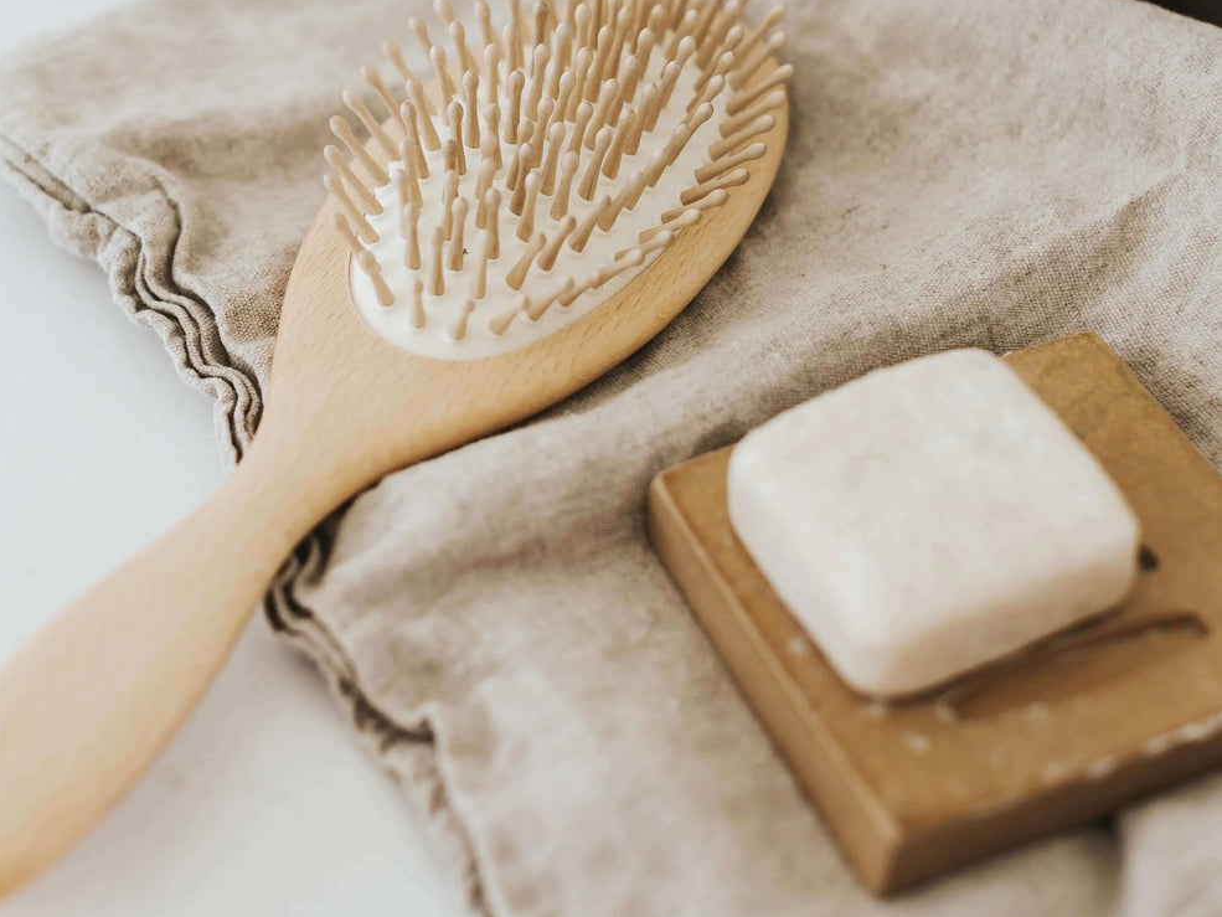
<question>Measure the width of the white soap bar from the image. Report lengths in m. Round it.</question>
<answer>~0.05 meters</answer>
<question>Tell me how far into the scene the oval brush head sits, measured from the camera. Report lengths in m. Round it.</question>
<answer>~0.44 meters</answer>
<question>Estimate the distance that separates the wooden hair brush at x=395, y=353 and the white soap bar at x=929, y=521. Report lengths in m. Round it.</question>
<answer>~0.11 meters</answer>
